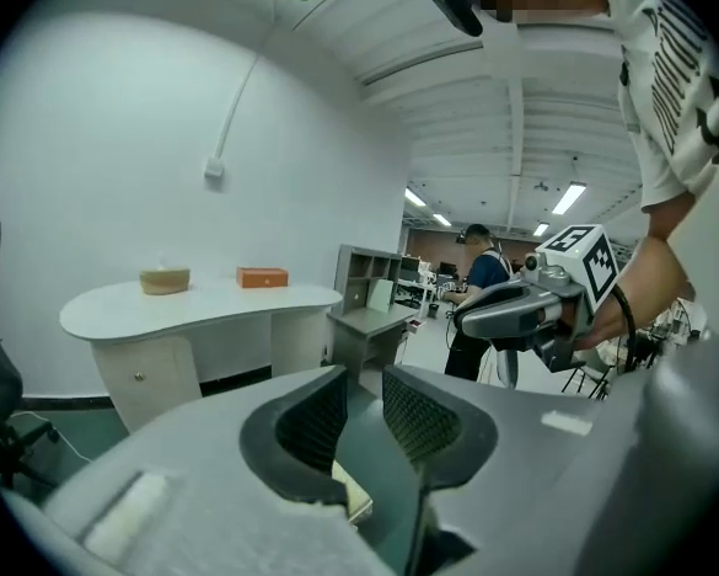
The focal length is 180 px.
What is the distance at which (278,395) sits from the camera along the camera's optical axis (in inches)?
3.08

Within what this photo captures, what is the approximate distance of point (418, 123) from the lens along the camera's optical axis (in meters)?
1.684

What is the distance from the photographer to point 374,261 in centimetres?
186.8

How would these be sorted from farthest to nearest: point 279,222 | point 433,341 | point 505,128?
point 433,341
point 505,128
point 279,222

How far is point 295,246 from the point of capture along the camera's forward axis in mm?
1261

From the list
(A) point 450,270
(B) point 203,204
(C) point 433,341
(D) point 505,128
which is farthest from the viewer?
(A) point 450,270

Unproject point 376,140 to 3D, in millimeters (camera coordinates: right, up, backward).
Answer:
(169, 1471, -1543)

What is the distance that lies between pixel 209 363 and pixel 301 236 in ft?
3.472

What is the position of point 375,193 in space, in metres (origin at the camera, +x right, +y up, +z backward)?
(0.161, 0.958, -1.746)

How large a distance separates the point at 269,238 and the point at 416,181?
11.304ft

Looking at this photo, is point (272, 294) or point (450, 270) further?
point (450, 270)

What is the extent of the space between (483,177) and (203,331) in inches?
156.40

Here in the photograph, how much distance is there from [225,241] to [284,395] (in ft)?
3.763

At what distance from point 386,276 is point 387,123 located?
5.604ft

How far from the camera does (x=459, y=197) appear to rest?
3.689m

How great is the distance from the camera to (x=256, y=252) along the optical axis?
1.065 meters

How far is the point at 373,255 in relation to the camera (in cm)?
175.4

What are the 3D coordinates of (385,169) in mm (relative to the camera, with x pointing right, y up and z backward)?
(275, 1270, -1755)

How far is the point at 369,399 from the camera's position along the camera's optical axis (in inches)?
49.07

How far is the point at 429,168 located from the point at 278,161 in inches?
108.55

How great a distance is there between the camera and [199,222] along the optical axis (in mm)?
773

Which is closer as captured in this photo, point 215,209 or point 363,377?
point 215,209
